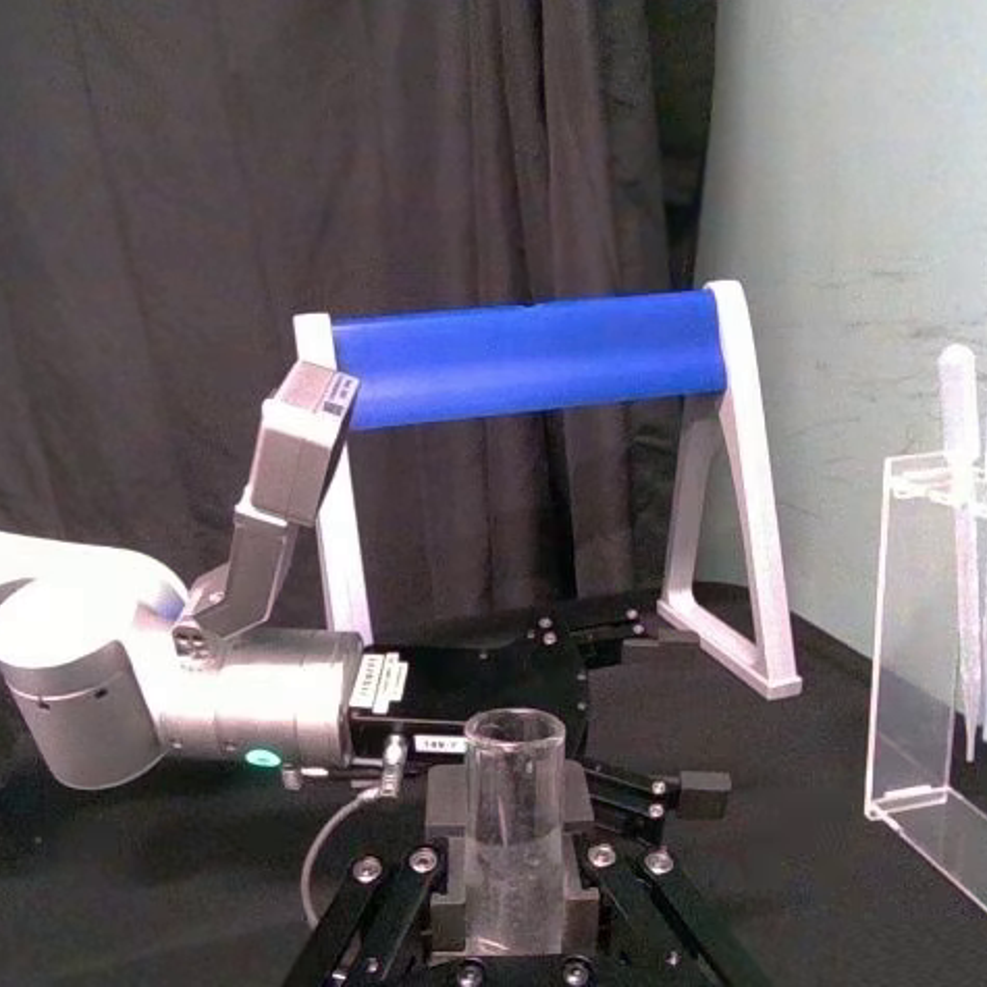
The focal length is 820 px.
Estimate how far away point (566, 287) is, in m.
0.852
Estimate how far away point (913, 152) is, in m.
0.840
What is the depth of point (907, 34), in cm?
82.8
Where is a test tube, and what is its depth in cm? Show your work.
Pixel: (514, 807)
Edge pixels: (464, 832), (564, 832)
Size in the image = 564 - 464 = 100 px
Physical size ≈ 1.8 cm
Depth = focal length * physical size / size in the image = 820 * 1.8 / 100 = 14.8 cm
